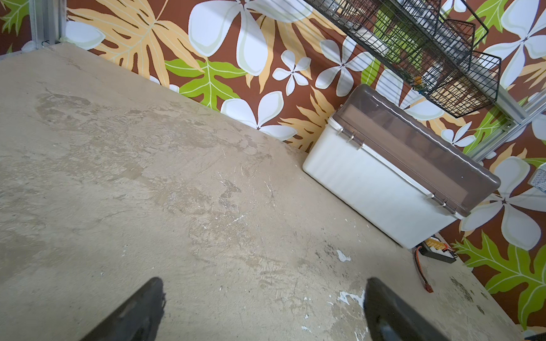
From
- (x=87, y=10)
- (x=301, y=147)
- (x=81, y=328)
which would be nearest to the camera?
(x=81, y=328)

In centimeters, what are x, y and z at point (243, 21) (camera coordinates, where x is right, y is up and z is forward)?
(-6.6, 30.6, 46.0)

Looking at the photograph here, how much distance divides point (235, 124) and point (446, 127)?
26.41 inches

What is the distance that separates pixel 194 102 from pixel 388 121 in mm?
421

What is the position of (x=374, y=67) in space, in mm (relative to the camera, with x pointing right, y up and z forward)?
(263, 251, 558)

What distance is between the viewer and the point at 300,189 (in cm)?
46.1

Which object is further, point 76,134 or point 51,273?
point 76,134

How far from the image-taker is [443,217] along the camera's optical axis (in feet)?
1.458

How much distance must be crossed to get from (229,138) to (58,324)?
1.182ft

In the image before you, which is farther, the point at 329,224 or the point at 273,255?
the point at 329,224

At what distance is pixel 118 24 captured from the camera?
42.9cm

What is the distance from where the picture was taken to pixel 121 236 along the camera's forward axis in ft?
0.677

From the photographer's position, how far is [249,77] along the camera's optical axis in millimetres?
528

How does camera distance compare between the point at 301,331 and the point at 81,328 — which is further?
the point at 301,331

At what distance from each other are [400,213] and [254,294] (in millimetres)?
384

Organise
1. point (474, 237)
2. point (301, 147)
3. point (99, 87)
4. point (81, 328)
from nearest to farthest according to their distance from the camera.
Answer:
point (81, 328) < point (99, 87) < point (301, 147) < point (474, 237)

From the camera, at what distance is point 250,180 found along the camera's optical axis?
0.390 m

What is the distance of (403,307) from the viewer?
3.00 inches

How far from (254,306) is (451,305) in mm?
461

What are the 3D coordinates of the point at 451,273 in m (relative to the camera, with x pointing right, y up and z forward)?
(0.459, -0.248, 0.560)

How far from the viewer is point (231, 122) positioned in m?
0.513

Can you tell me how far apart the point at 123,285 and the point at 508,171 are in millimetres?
1023

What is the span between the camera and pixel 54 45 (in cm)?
36.8
